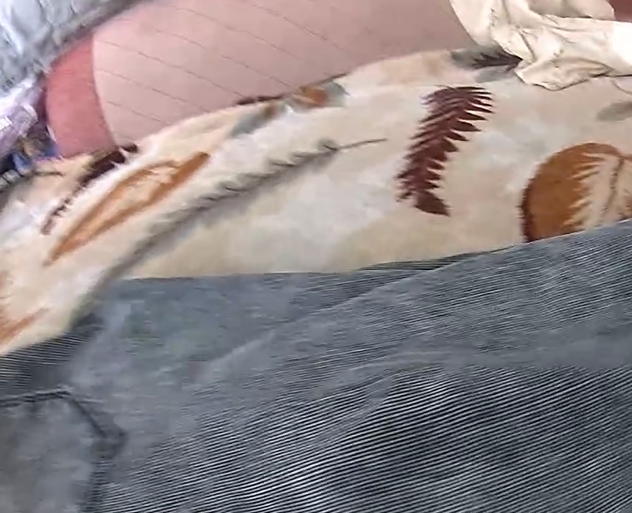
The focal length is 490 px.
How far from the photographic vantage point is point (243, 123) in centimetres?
49.2

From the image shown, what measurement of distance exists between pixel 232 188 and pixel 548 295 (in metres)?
0.262

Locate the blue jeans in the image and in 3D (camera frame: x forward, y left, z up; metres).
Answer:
(403, 422), at (0.146, -0.028, -0.053)

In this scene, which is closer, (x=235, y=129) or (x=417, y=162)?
(x=417, y=162)

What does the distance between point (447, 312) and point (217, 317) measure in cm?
10.5

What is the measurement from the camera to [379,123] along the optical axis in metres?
0.409

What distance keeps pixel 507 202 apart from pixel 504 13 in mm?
346

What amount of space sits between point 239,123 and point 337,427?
1.338 ft

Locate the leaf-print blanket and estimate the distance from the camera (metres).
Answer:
(356, 194), 0.320 metres

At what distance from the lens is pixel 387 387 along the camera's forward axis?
15.8 centimetres

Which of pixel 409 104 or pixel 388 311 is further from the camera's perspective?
pixel 409 104

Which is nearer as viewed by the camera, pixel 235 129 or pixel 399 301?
pixel 399 301

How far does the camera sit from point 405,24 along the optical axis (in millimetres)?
523

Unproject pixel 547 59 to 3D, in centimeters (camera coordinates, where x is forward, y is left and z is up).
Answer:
(42.9, -21.6, 21.6)

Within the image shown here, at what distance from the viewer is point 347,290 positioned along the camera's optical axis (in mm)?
218

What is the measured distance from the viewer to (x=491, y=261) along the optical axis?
0.197 metres

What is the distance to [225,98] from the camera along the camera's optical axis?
54.9 centimetres

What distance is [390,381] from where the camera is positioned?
16.0 cm

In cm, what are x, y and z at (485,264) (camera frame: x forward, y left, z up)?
(19.7, -7.1, -0.2)
